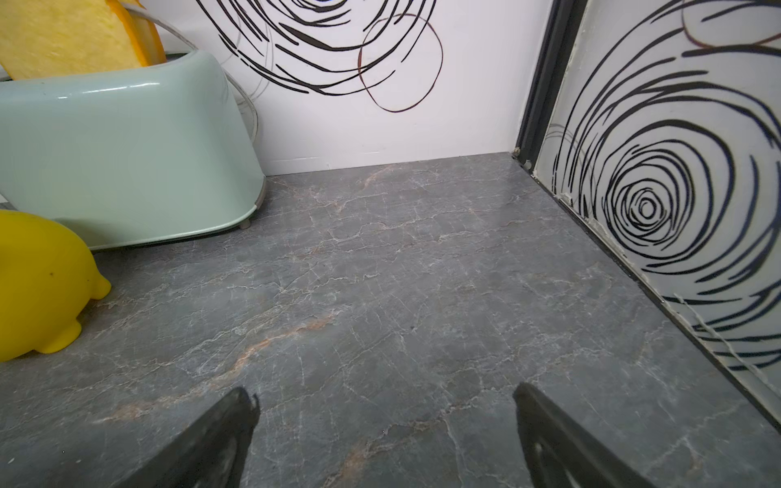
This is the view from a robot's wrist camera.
remaining TCP advance to the yellow plastic pig near (x=69, y=277): 5 inches
side shift to align with the yellow plastic pig near (x=69, y=277): left 11 inches
